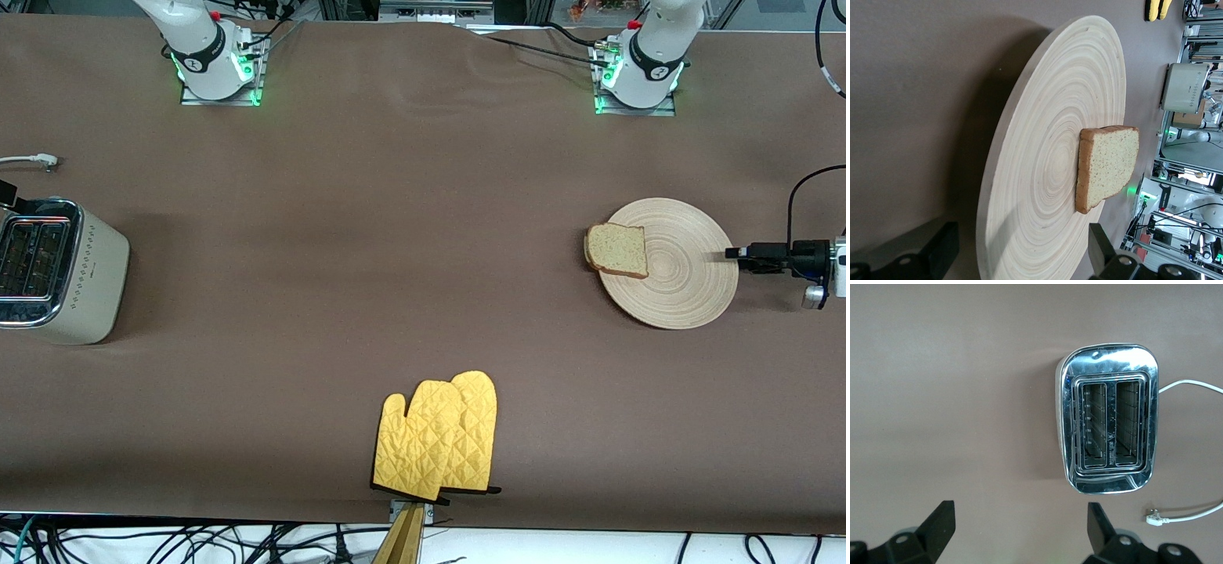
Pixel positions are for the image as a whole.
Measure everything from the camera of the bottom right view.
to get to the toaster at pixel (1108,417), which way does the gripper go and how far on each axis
12.5 cm right; 4.8 cm up; 20.0 cm forward
